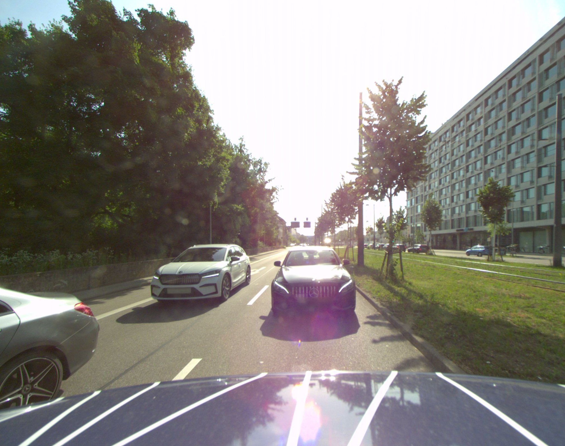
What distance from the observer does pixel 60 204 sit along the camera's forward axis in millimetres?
10669

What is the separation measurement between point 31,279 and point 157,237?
835cm

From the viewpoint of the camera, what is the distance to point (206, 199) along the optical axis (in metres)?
16.3

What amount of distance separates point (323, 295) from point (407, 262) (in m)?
15.7

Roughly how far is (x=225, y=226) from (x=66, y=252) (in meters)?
13.9

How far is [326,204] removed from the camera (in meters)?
29.0

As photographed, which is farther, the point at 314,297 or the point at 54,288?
the point at 54,288

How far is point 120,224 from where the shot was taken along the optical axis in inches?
933

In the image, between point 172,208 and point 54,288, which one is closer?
point 54,288

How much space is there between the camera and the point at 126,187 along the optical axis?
1211 cm

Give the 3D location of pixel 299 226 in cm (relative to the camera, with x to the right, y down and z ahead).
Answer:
(467, 106, 6470)

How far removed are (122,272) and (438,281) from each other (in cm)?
1270

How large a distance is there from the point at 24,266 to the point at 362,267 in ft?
43.5

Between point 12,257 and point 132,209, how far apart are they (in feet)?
61.0

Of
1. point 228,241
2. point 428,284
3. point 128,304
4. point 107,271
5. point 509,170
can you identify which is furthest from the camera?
point 509,170

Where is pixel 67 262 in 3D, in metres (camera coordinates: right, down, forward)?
(-7.81, 1.53, 10.14)

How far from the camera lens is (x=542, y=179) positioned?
34.2m

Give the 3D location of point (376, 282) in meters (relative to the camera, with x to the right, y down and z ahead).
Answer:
(3.59, 2.24, 9.06)

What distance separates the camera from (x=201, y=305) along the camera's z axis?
6.28m

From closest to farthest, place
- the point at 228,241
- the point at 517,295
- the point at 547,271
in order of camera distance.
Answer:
the point at 517,295 → the point at 547,271 → the point at 228,241

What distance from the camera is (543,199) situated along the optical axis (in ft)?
111

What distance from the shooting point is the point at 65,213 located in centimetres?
1134

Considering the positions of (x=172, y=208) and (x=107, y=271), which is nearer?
(x=107, y=271)
